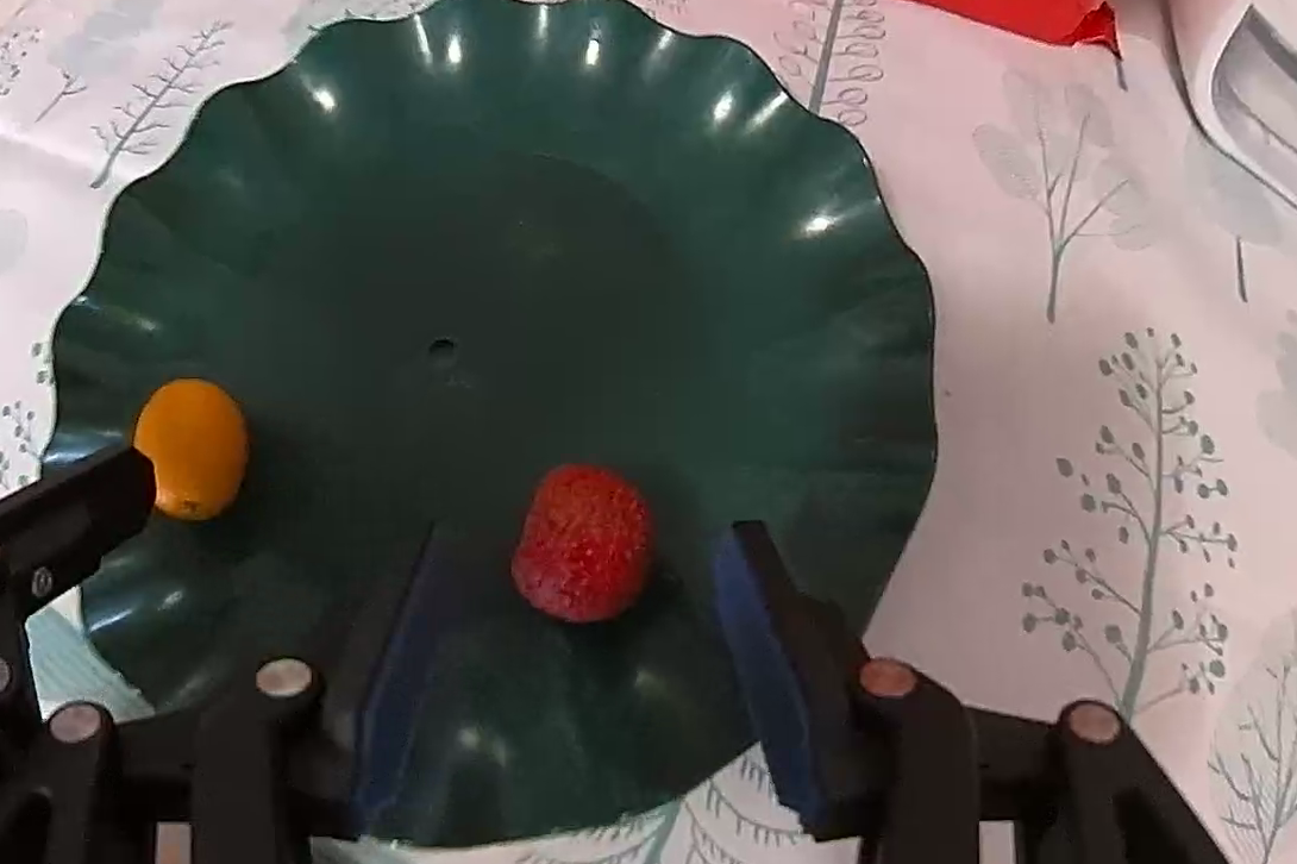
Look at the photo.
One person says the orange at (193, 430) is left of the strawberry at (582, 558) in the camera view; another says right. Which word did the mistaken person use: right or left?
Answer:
right
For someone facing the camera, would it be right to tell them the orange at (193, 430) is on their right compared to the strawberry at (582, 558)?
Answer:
yes
